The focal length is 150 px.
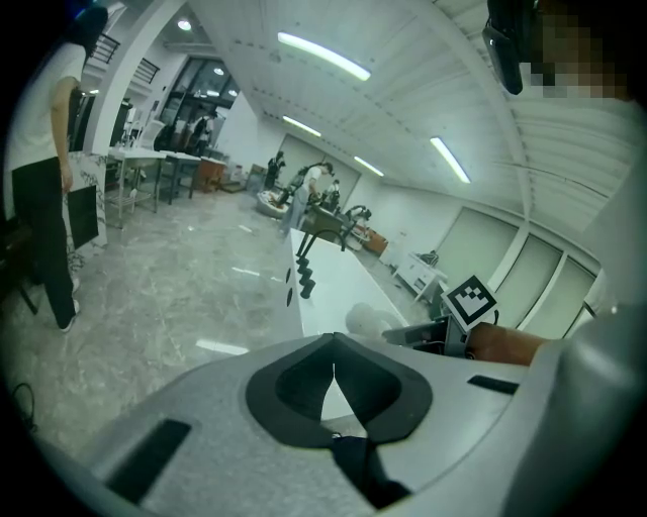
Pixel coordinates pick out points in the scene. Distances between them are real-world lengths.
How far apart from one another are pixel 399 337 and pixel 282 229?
2938mm

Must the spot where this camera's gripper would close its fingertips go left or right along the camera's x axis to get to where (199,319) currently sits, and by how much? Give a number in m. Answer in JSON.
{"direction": "left", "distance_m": 0.869}

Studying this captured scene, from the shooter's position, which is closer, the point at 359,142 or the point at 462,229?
the point at 462,229

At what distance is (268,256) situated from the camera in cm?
190.8

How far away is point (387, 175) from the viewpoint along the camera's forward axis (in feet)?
16.20

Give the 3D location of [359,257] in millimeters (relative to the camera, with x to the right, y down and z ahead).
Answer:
(804, -29, 3867)

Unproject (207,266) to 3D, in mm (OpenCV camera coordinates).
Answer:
(-1144, 66, 1239)

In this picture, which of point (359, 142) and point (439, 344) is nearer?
point (439, 344)

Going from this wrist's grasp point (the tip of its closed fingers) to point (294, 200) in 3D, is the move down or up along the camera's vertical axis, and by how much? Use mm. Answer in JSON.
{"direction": "up", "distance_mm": 1101}

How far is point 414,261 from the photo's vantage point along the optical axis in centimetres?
341.4

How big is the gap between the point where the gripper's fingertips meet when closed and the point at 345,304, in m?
0.73

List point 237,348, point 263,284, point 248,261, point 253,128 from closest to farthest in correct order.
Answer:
point 237,348 < point 263,284 < point 248,261 < point 253,128

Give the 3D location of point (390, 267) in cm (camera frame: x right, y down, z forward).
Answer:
(190.5, 24.2, 445.6)

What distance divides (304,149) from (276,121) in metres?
1.50

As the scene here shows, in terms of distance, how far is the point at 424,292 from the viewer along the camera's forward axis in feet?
9.91

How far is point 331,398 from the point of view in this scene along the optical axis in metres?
0.34

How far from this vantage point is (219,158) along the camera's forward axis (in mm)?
3733

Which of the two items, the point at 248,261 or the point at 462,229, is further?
the point at 462,229

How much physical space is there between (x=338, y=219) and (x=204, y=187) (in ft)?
10.53

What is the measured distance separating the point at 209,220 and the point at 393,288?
363.7 centimetres

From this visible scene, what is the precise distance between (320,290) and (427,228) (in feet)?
13.82

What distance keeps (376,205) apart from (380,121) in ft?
12.16

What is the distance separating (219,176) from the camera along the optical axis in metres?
3.12

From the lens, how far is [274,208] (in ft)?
10.75

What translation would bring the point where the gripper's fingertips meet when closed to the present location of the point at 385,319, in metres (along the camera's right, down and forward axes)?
(0.105, 0.066, 0.169)

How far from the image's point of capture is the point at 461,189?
2.83m

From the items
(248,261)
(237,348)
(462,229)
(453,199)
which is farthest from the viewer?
(453,199)
